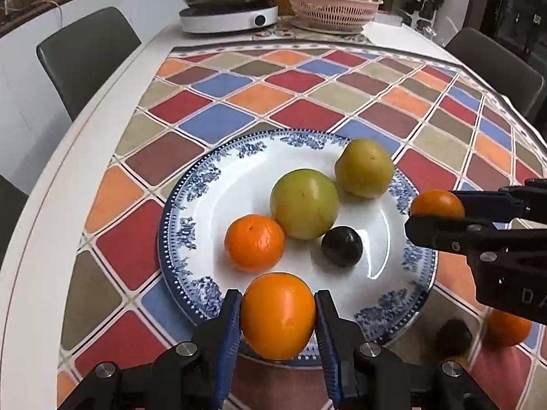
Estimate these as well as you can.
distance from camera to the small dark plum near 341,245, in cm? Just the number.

18.1

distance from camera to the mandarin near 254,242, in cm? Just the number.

17.1

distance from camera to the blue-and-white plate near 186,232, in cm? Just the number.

20.0

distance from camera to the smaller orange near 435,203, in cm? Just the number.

13.7

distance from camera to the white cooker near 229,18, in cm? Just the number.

47.1

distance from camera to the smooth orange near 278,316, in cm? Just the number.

9.8

